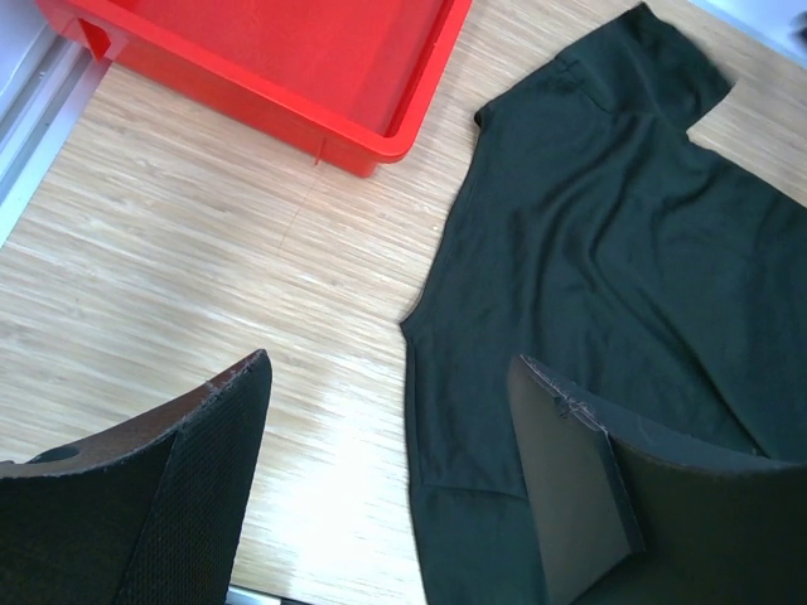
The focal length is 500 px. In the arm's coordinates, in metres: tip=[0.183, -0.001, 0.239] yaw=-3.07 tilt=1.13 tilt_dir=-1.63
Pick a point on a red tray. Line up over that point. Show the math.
Red tray: pixel (334, 76)
Going straight down, the gripper lands at: (314, 401)
Error right in the image ≈ 0.006 m
Error up in the image ≈ 0.271 m
Image right, in the arm's axes = (cos(yaw), sin(yaw)) = (cos(-3.07), sin(-3.07)) = (-0.997, -0.072)
Image up, in the arm's axes = (-sin(yaw), cos(yaw)) = (0.072, -0.997)
Move = error right * image right + error up * image up = 0.006 * (-0.997, -0.072) + 0.271 * (0.072, -0.997) = (0.014, -0.271) m
Target = tip + move = (0.183, -0.001) + (0.014, -0.271) = (0.197, -0.272) m
Length of the move = sqrt(0.014^2 + (-0.271)^2) = 0.271 m
Already lined up (within 0.02 m)? 0.271 >= 0.02, so no
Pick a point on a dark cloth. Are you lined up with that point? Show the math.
Dark cloth: pixel (612, 252)
Going straight down, the gripper lands at: (314, 401)
Error right in the image ≈ 0.270 m
Error up in the image ≈ 0.138 m
Image right, in the arm's axes = (cos(yaw), sin(yaw)) = (cos(-3.07), sin(-3.07)) = (-0.997, -0.072)
Image up, in the arm's axes = (-sin(yaw), cos(yaw)) = (0.072, -0.997)
Move = error right * image right + error up * image up = 0.270 * (-0.997, -0.072) + 0.138 * (0.072, -0.997) = (-0.259, -0.157) m
Target = tip + move = (0.183, -0.001) + (-0.259, -0.157) = (-0.076, -0.158) m
Length of the move = sqrt((-0.259)^2 + (-0.157)^2) = 0.303 m
Lined up (within 0.02 m)? 0.303 >= 0.02, so no
